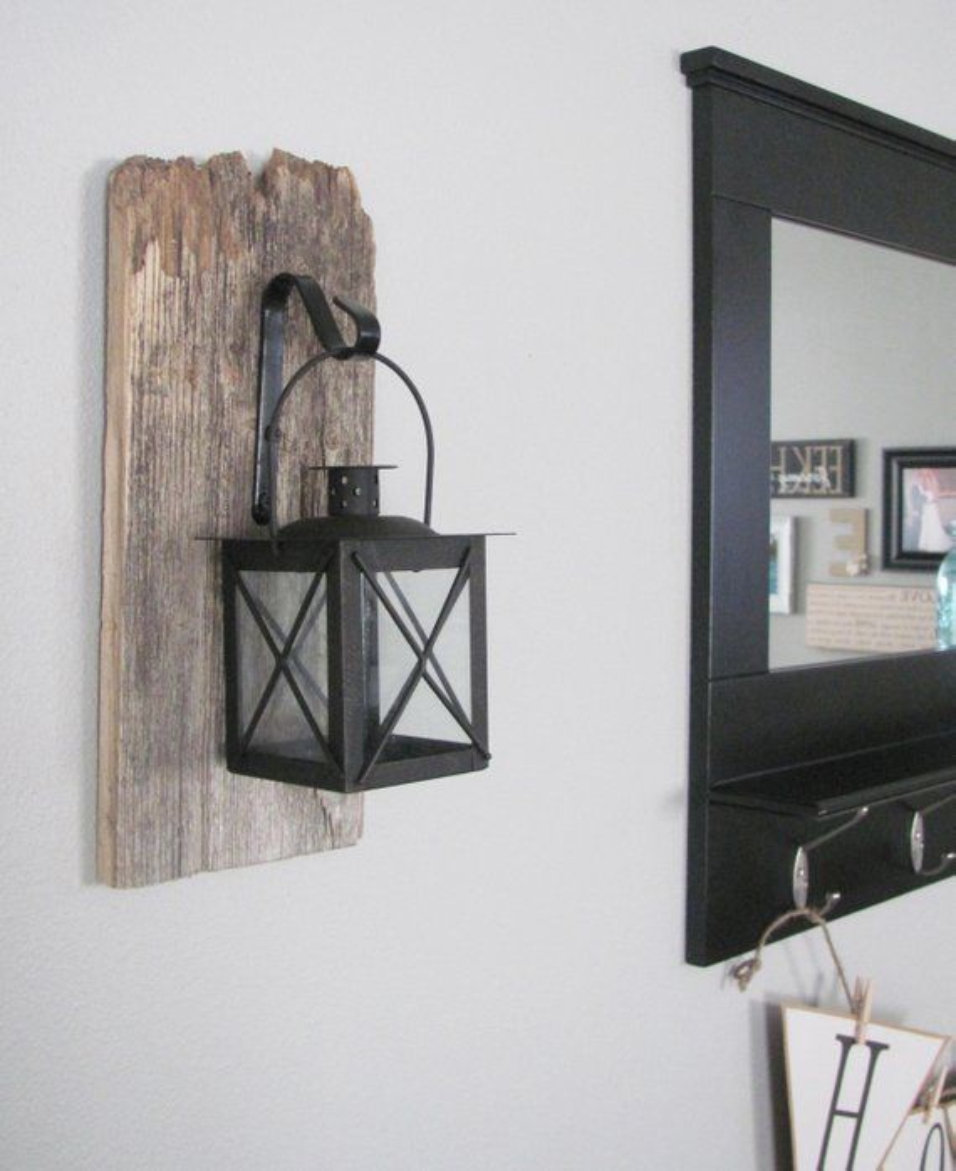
Compute the depth of the black wooden mirror frame near <735, 700> in camera coordinates. Give it in feet.
5 feet
From where this photo was taken, how far away is the weathered wood plank near <205, 489>? Give it in feet.
4 feet
What's the extra depth of the point at <616, 338> beyond the point at <84, 837>? Give it in feet.
1 foot
Could you check which is nearer to the camera, the black metal lantern near <349, 611> or the point at <938, 249>?
The black metal lantern near <349, 611>
